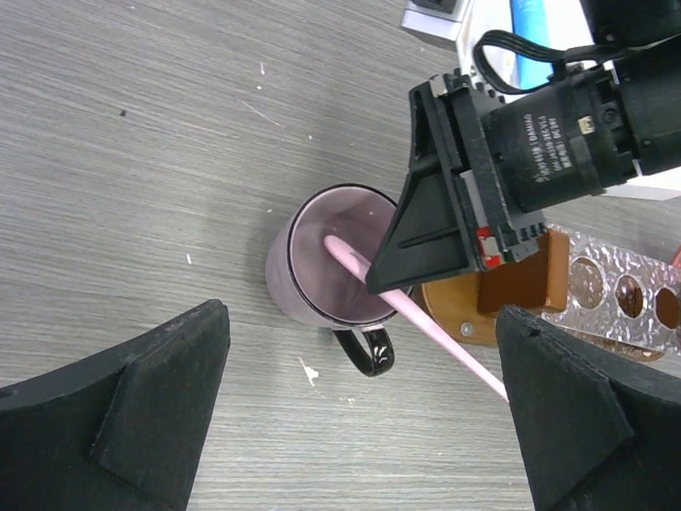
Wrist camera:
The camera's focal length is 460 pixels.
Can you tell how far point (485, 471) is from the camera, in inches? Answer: 15in
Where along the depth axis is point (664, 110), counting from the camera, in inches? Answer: 7in
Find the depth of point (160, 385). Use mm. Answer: 103mm
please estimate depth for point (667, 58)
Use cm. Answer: 17cm
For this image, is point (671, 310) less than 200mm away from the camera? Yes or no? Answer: no
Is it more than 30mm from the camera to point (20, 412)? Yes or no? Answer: yes
